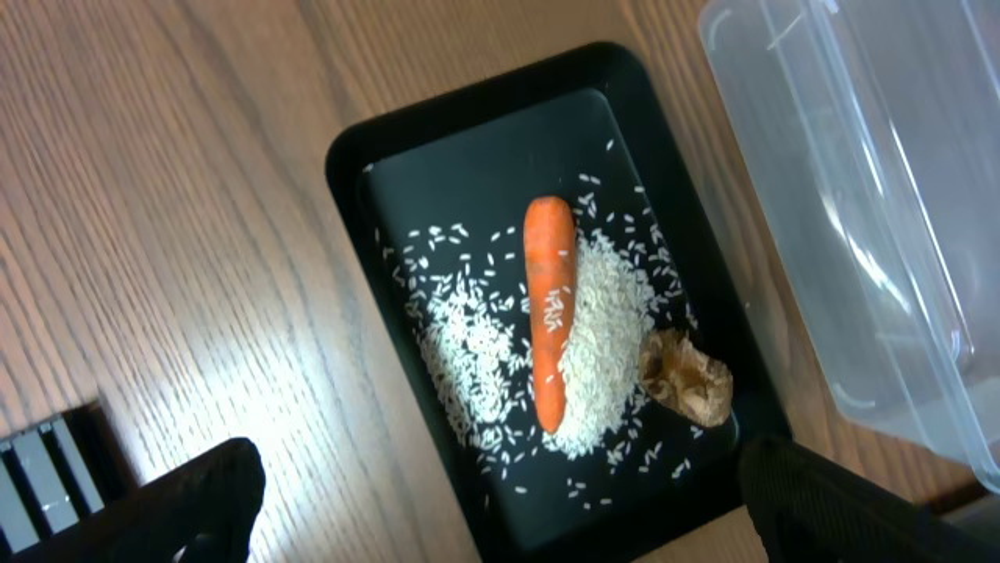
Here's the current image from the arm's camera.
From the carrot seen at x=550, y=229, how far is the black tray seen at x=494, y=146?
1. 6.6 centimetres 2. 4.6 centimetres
1
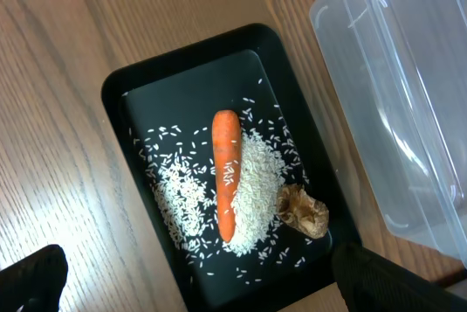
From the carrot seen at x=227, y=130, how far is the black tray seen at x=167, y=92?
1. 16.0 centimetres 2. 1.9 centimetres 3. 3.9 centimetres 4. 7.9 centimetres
4
